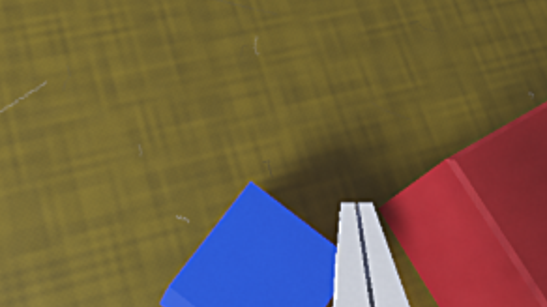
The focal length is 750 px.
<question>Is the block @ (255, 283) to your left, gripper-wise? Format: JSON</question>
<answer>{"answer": true}</answer>
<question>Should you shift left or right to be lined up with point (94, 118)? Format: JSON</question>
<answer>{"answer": "left"}</answer>
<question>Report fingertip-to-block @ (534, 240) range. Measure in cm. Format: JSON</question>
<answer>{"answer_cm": 6.9}</answer>
